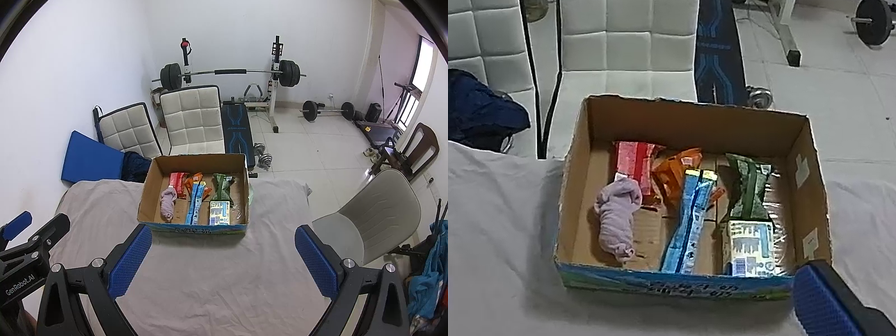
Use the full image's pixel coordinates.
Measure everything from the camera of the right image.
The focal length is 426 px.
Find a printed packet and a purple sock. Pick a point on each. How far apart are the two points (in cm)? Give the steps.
Printed packet: at (751, 242), depth ≈ 49.1 cm
Purple sock: at (618, 218), depth ≈ 52.3 cm
Difference across the image ≈ 16.3 cm
Depth difference = 52.3 − 49.1 = 3.2 cm
Distance = √(difference across the image² + depth difference²) = √(16.3² + 3.2²) = 16.6 cm
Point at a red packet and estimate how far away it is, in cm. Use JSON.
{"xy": [632, 158], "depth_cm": 60.3}
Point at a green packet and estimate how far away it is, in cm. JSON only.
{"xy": [747, 186], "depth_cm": 55.6}
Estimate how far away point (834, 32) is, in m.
2.105
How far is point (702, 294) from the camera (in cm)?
49.0
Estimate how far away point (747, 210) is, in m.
0.537
